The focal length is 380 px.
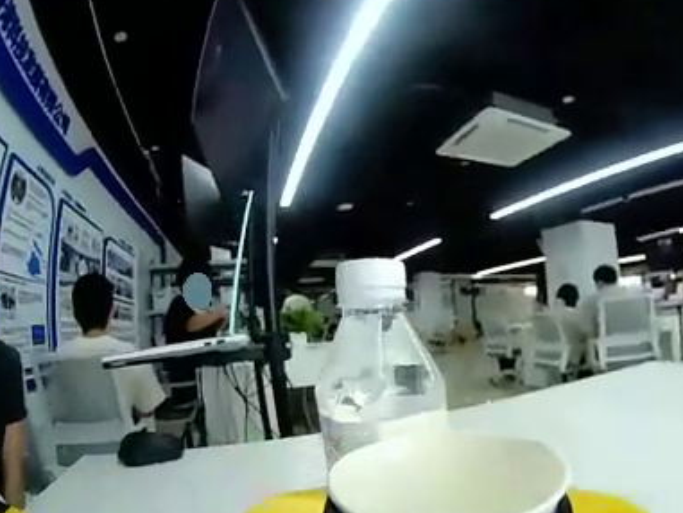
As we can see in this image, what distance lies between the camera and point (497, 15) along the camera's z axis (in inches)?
82.56

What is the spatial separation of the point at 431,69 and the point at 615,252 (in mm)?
3845

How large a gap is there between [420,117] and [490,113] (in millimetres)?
753

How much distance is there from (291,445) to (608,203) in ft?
19.83

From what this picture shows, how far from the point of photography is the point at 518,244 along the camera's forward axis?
500.9 centimetres

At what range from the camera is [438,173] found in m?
4.57

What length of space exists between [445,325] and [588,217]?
269.9 cm

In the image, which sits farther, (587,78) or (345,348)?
(587,78)

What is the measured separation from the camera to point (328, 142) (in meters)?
4.01

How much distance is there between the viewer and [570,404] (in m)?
0.47

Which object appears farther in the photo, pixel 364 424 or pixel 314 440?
pixel 314 440

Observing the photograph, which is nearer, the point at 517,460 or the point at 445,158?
the point at 517,460

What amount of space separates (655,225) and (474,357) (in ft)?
11.11

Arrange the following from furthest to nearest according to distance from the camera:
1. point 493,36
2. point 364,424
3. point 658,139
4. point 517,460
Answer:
point 658,139, point 493,36, point 364,424, point 517,460

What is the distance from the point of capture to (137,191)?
13.502 feet

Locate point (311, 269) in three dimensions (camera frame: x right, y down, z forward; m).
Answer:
(-0.471, 0.197, 5.898)

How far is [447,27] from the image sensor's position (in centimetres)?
231.2

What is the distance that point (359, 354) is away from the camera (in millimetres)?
172

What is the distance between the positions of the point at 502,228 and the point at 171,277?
4.86 metres

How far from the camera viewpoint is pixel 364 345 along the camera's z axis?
0.17 meters

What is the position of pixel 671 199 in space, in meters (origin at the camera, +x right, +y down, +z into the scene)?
(4.594, -1.083, 3.954)

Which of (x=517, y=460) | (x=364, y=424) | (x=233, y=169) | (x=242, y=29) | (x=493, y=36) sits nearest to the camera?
(x=517, y=460)

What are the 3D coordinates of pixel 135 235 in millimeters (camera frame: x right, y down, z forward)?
(-2567, -357, 4209)
